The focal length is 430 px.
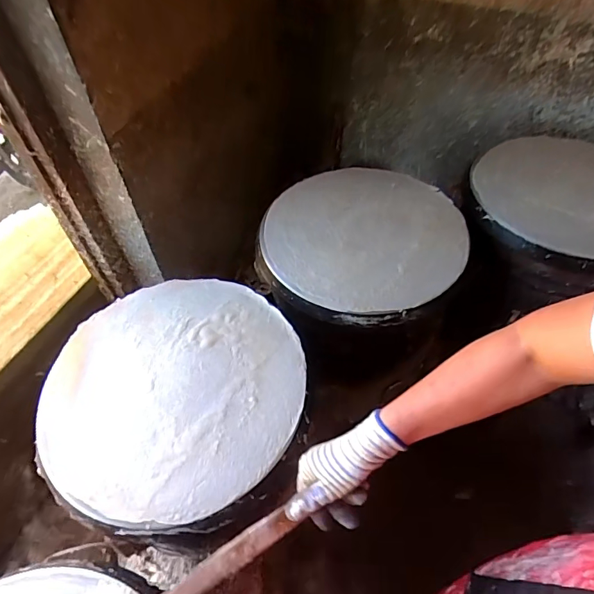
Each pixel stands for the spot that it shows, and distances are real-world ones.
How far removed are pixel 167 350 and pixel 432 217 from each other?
52.5cm

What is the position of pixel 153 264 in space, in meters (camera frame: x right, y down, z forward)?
(-0.334, -0.076, 1.008)

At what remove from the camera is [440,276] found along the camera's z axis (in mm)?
718

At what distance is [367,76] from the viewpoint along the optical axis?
1137 millimetres

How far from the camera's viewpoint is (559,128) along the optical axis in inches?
42.98

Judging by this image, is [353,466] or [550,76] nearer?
[353,466]

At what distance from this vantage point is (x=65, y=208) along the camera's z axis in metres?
0.868

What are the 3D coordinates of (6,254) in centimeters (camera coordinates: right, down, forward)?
(-64.0, -9.4, 95.3)

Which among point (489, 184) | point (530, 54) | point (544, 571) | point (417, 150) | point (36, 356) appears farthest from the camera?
point (417, 150)

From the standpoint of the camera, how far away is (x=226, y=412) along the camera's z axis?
0.592 metres

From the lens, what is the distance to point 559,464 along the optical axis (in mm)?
1179

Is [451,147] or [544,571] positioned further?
[451,147]

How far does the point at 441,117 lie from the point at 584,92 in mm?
326

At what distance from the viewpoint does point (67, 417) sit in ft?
1.986

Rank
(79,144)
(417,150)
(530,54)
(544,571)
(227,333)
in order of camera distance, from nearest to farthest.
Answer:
(544,571) → (227,333) → (79,144) → (530,54) → (417,150)

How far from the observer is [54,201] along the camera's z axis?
859mm

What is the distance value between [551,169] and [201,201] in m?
0.827

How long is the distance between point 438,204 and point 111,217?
67.0cm

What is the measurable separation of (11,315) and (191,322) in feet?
1.985

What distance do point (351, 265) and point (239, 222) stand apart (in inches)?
24.22

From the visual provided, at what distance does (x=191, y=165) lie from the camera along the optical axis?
44.47 inches

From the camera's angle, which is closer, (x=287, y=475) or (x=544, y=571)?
(x=544, y=571)

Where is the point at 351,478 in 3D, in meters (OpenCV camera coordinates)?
(0.060, 0.200, 0.476)
